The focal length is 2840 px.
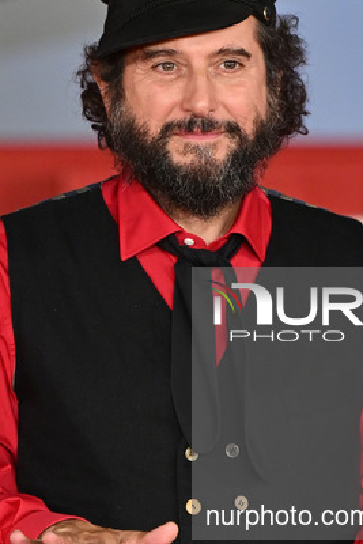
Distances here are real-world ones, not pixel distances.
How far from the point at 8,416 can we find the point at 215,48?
0.50 m

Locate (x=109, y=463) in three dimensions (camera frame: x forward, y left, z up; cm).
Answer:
(326, 8, -22)

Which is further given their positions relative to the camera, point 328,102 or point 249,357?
point 328,102

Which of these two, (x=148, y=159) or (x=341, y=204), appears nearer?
(x=148, y=159)

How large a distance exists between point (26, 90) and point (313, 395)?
369 inches

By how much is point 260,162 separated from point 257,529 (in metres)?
0.47

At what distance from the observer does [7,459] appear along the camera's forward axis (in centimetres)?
339

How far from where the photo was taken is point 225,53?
11.1 feet

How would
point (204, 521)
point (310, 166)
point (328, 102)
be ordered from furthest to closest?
1. point (328, 102)
2. point (310, 166)
3. point (204, 521)

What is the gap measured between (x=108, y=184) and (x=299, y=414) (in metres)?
0.42

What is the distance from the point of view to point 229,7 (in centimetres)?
330

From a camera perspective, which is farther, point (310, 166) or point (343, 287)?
point (310, 166)

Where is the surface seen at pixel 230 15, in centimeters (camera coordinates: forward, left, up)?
(329, -6, 30)

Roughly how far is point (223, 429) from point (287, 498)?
11cm

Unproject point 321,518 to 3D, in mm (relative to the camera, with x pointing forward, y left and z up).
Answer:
(3382, -167, -295)

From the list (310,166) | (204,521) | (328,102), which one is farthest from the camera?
(328,102)

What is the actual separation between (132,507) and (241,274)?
1.23 ft

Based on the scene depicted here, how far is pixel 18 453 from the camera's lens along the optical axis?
3366 mm

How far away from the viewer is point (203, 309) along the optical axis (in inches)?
134

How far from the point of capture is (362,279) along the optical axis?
11.5 feet

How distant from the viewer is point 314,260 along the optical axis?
3.53 metres

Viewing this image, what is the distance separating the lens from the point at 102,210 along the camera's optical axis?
3504mm

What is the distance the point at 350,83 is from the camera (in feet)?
45.0
